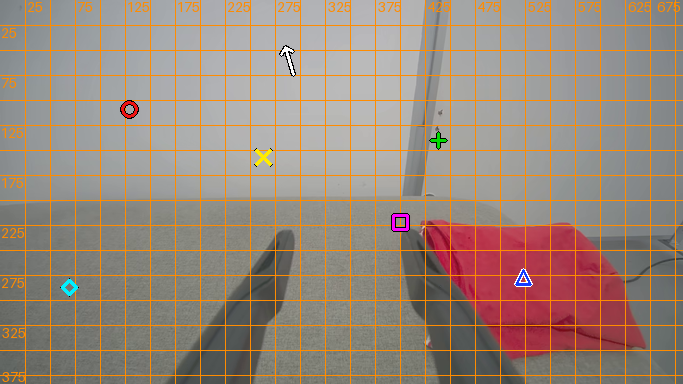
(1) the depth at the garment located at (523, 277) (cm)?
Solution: about 25.0 cm
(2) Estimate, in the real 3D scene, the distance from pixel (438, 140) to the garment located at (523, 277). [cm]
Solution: about 50.5 cm
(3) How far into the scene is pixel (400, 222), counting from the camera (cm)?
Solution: about 39.9 cm
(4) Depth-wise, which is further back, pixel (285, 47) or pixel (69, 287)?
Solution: pixel (285, 47)
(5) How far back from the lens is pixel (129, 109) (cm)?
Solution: about 55.5 cm
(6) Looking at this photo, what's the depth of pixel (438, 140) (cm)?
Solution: about 69.9 cm
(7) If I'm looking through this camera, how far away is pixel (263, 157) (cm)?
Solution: about 63.0 cm
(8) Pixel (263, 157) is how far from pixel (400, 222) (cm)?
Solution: about 38.2 cm
